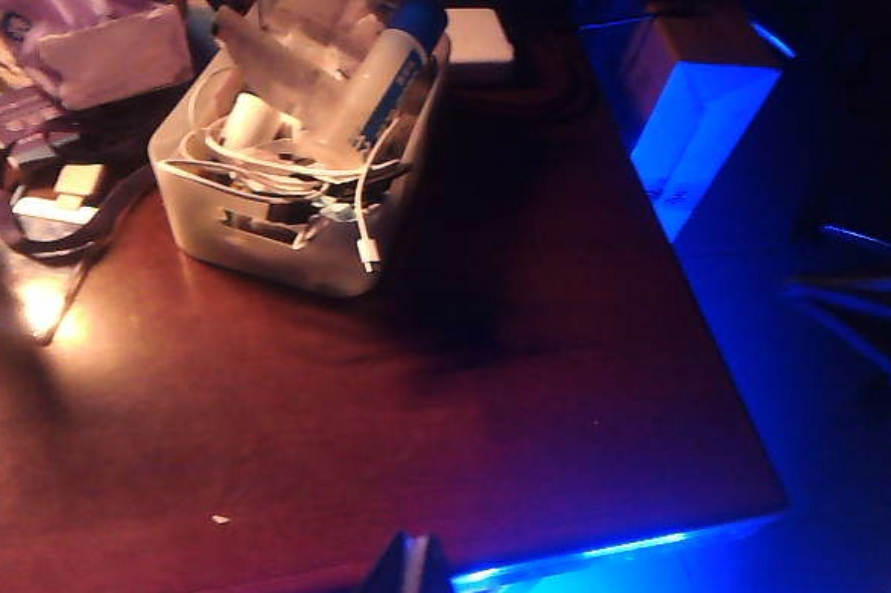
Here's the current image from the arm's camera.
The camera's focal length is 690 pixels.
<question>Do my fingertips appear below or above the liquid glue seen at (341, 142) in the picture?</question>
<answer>Below.</answer>
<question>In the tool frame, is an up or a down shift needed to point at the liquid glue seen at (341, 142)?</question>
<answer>Down.</answer>
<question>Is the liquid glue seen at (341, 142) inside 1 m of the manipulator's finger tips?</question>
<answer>Yes.</answer>
